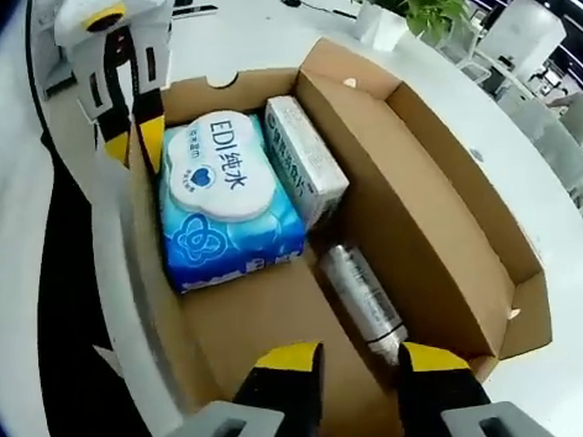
What's nearer the camera in this picture, the spot at pixel (478, 416) or the spot at pixel (539, 67)?
Answer:
spot at pixel (478, 416)
Depth reading at the spot at pixel (420, 225)? (Unit: metres) Just the number.
Answer:
0.15
Who's closer to the camera, the spot at pixel (221, 314) or the spot at pixel (142, 238)?
Answer:
spot at pixel (142, 238)
Based on this photo, what's the distance between the spot at pixel (221, 314) and the spot at pixel (532, 249)? (Unit: metres) Just the number.
Answer:
0.31
Between the spot at pixel (539, 67) and the spot at pixel (142, 238), what's the distance? (Unit: metres) Just the number.
Answer:
5.92
I'm wondering how far the spot at pixel (478, 416) is from the spot at pixel (420, 225). (Unit: metres) Just the number.
Answer:
0.12
